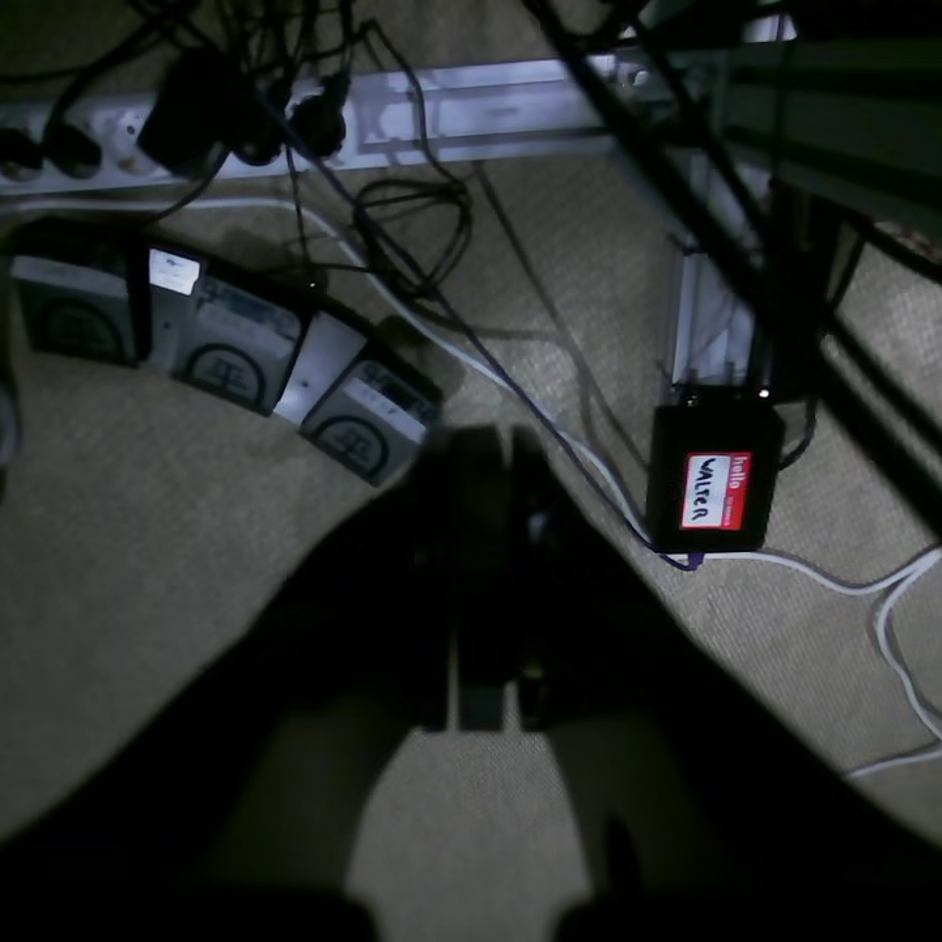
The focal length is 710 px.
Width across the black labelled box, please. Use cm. 10.3
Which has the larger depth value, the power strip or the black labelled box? black labelled box
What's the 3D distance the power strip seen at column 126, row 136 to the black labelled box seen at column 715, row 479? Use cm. 50.0
